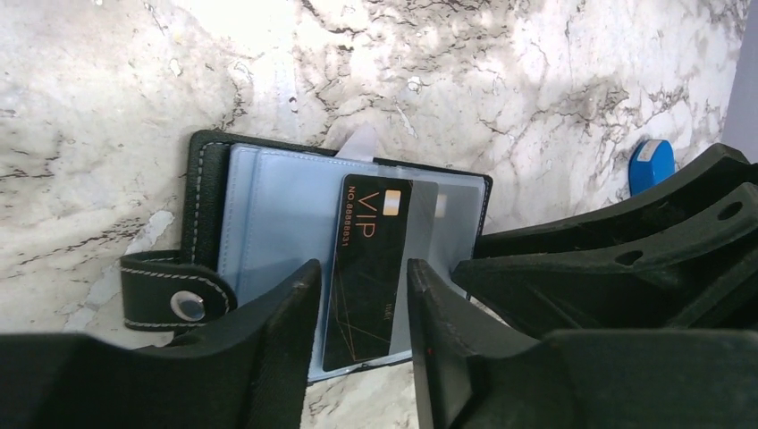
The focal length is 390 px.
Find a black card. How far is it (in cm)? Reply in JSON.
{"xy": [374, 196], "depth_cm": 16.3}
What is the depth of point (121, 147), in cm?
11.6
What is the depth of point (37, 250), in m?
0.109
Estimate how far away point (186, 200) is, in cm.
12.3
